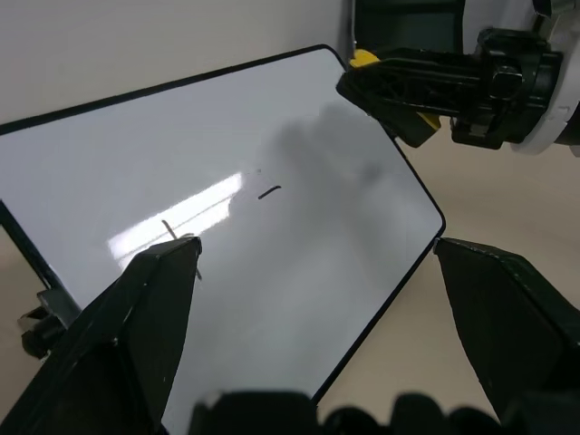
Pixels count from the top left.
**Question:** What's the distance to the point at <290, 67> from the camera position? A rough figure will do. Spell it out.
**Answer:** two hundred seventy-three millimetres

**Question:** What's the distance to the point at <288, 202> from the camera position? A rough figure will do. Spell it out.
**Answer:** two hundred thirty millimetres

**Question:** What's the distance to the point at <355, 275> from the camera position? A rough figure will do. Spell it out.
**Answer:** two hundred thirty-nine millimetres

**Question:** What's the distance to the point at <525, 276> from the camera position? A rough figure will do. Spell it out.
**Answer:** seventy-two millimetres

